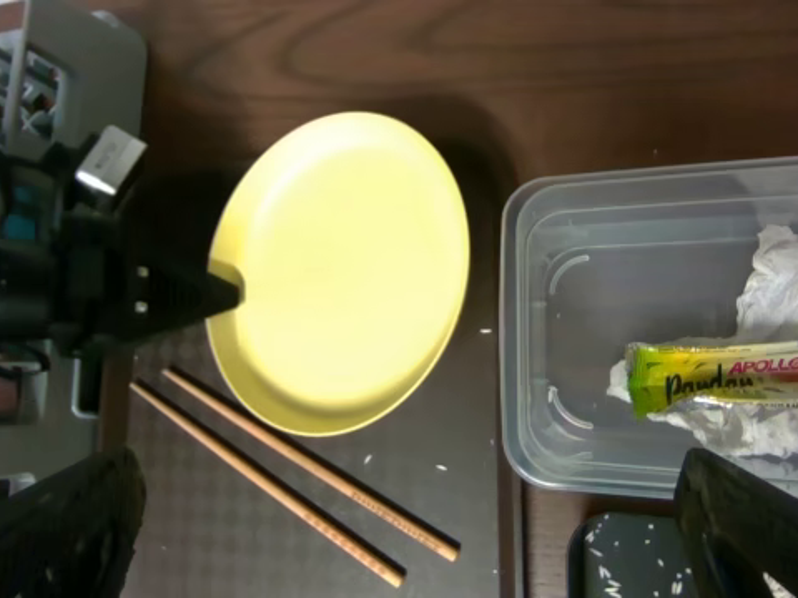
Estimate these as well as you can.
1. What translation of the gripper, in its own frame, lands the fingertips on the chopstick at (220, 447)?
Left: 12.8 centimeters, then down: 17.9 centimeters, then forward: 22.3 centimeters
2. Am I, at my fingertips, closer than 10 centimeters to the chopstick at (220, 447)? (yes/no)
No
